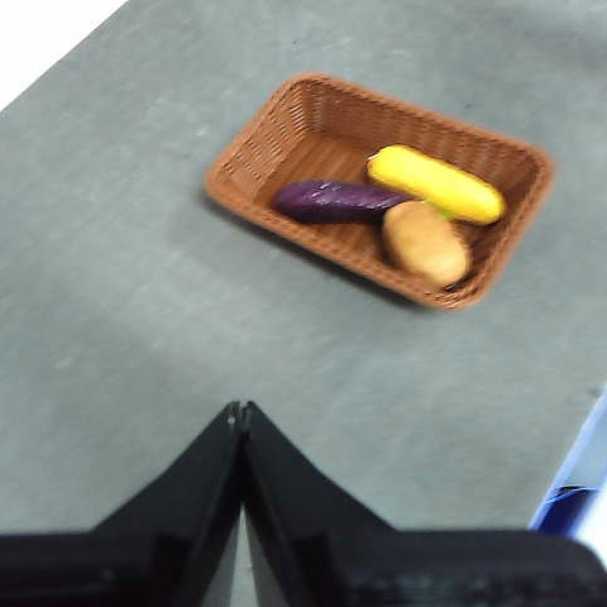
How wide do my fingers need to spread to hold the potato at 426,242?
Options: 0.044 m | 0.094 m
0.094 m
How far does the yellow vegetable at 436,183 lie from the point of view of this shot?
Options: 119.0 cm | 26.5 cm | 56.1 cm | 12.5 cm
56.1 cm
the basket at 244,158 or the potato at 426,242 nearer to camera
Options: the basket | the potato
the potato
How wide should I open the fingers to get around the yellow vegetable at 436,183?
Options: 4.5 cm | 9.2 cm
4.5 cm
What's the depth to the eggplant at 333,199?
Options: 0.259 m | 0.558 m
0.558 m
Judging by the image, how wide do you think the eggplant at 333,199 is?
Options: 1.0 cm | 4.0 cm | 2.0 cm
4.0 cm
